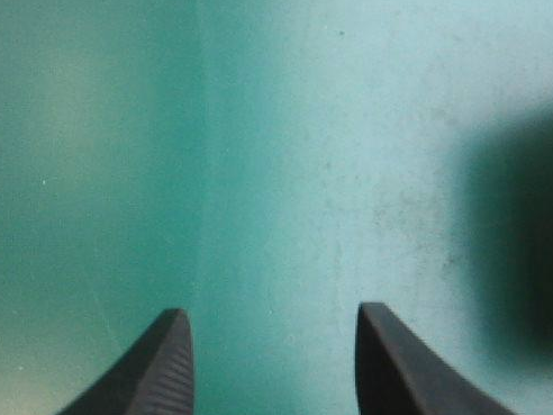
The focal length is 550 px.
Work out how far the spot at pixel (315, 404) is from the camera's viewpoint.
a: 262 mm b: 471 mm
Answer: a
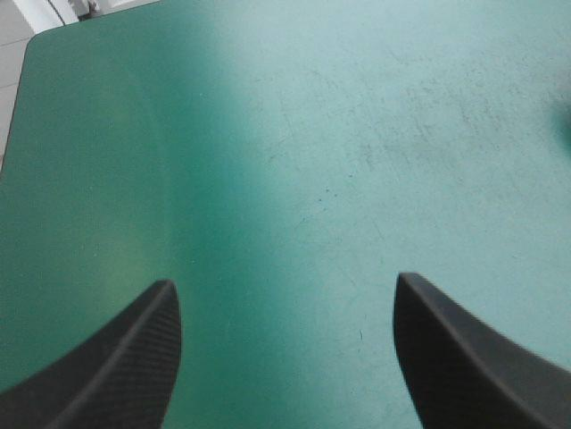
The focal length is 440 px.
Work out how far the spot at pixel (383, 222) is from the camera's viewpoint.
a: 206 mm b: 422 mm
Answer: b
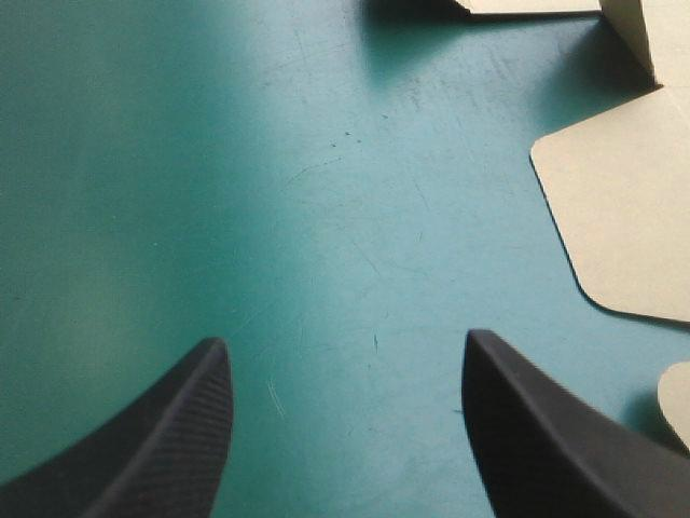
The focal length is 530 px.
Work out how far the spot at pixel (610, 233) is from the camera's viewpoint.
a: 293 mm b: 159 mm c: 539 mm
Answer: a
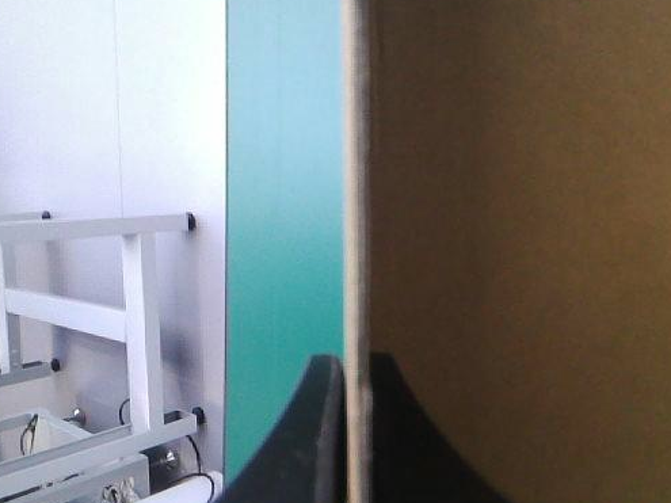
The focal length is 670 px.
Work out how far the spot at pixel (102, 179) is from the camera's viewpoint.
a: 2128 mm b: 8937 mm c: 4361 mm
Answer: a
